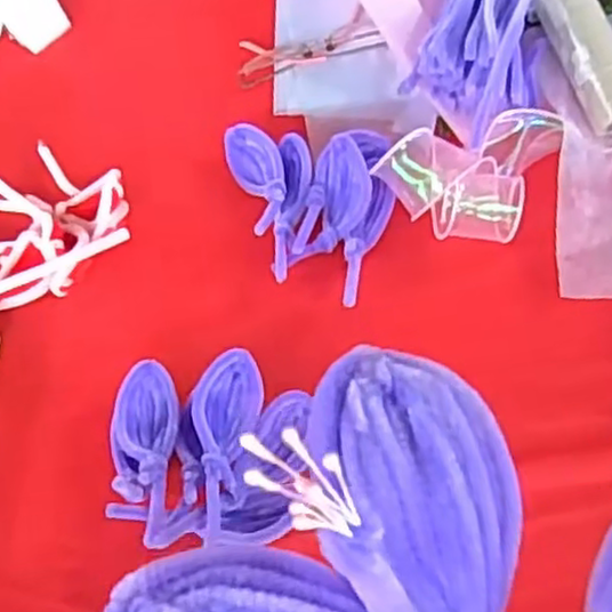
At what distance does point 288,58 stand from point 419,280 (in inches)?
9.11

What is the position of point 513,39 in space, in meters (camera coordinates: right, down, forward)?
(0.137, -0.176, 0.535)

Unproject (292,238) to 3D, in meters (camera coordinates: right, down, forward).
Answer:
(-0.009, -0.044, 0.516)

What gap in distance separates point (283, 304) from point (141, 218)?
0.427 feet

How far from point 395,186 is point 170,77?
23.2cm

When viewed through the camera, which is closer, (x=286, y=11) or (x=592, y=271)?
(x=592, y=271)

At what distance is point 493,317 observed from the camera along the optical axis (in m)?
0.473

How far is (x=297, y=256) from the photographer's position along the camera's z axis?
511mm

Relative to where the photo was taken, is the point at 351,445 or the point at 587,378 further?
the point at 587,378

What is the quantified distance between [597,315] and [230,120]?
0.299 m

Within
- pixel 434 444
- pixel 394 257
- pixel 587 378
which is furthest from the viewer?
pixel 394 257

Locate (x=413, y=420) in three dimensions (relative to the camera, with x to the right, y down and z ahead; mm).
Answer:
(21, 23, 155)

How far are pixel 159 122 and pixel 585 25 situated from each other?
30.8 centimetres

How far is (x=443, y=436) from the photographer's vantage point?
15.4 centimetres

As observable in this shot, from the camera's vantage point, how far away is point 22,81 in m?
0.676

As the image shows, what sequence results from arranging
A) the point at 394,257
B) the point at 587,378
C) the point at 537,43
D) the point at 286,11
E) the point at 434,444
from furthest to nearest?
the point at 286,11
the point at 537,43
the point at 394,257
the point at 587,378
the point at 434,444

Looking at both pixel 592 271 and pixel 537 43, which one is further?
pixel 537 43

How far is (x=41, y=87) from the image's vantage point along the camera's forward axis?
2.179 feet

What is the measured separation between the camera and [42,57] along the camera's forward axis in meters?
0.684

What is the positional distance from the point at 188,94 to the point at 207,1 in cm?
11.3

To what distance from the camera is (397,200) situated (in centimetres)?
51.9

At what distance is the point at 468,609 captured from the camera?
0.493 feet

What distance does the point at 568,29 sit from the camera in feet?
1.788
